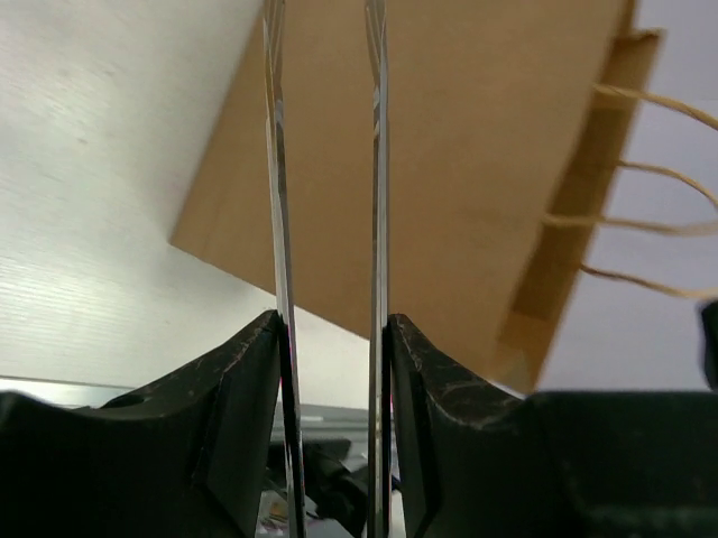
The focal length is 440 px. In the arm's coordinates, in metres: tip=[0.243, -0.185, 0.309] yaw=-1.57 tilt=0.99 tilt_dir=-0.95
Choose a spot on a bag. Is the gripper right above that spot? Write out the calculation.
Bag: at (505, 131)
Where the gripper would land: (38, 203)
Offset right in the picture ~ 0.138 m
Offset up in the picture ~ 0.055 m
Picture right, in the arm's axes = (cos(yaw), sin(yaw)) = (cos(-1.57), sin(-1.57)) = (0.001, -1.000)
Picture up, in the arm's axes = (-sin(yaw), cos(yaw)) = (1.000, 0.001)
Move = offset right * picture right + offset up * picture up = 0.138 * (0.001, -1.000) + 0.055 * (1.000, 0.001) = (0.055, -0.138) m
New position = tip + move = (0.243, -0.185) + (0.055, -0.138) = (0.298, -0.323) m
Length of the move = sqrt(0.055**2 + (-0.138)**2) = 0.149 m
Lined up (within 0.02 m)? 0.149 >= 0.02, so no
